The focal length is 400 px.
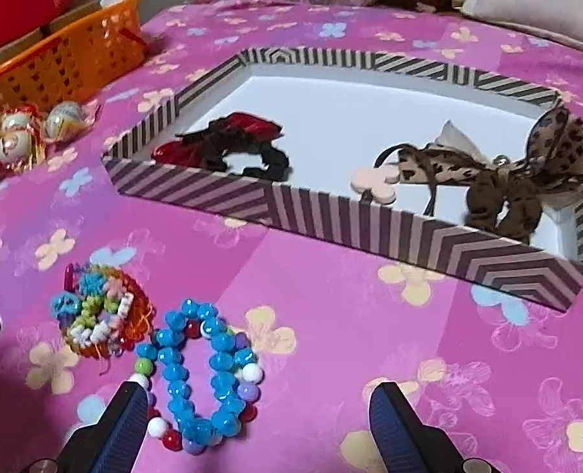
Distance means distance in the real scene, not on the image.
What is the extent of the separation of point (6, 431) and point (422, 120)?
37.5 cm

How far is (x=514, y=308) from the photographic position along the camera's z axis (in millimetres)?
184

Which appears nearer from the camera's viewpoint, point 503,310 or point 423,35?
point 503,310

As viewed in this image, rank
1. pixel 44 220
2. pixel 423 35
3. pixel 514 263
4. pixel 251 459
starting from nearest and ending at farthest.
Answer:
pixel 251 459, pixel 514 263, pixel 44 220, pixel 423 35

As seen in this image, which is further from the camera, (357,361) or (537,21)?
(537,21)

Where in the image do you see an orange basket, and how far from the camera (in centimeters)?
[56, 56], 42.8 centimeters

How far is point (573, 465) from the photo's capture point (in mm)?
120

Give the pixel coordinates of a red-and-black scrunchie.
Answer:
(230, 143)

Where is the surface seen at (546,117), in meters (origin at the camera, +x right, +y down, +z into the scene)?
(0.150, -0.074, 0.191)

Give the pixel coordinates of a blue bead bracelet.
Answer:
[201, 378]

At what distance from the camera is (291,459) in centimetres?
14.4

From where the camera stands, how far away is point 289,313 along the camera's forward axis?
0.20 m

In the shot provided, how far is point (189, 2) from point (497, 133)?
0.96m

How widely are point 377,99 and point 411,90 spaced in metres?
0.04

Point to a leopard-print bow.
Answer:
(507, 178)

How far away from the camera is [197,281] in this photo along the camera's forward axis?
222mm

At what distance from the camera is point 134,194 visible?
0.29m

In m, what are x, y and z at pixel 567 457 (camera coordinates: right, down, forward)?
(0.126, 0.090, 0.124)

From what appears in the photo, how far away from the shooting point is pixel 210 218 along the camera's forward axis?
26.1 cm

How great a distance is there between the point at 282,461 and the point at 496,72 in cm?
45.7

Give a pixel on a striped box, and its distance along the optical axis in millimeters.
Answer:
(378, 217), 196 millimeters

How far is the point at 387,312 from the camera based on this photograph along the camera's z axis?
193 mm
